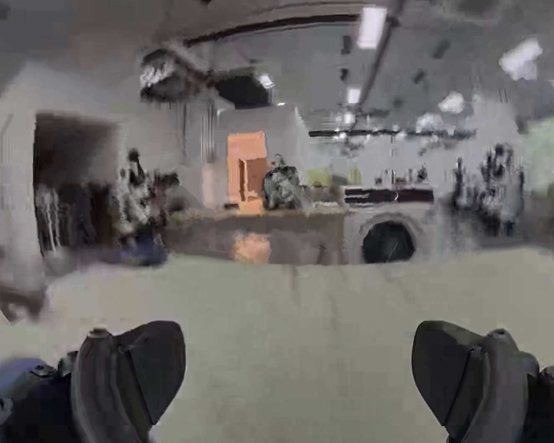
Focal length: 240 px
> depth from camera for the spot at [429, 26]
About 153.8 in
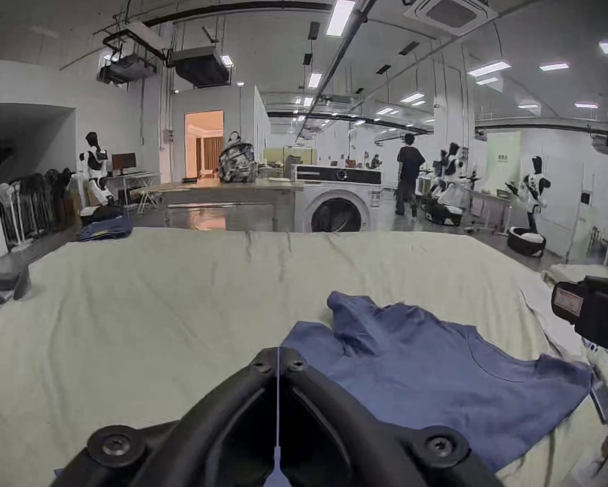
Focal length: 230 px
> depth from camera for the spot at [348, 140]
About 278.2 in
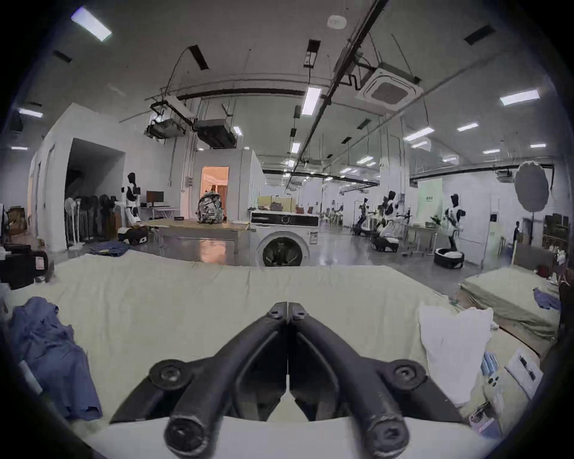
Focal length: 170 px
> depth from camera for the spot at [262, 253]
About 55.8 in
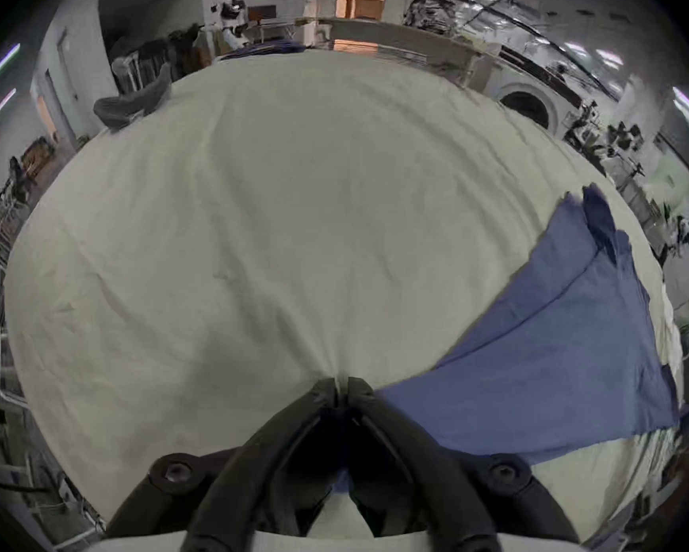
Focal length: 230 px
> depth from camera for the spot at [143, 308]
About 4.4 in
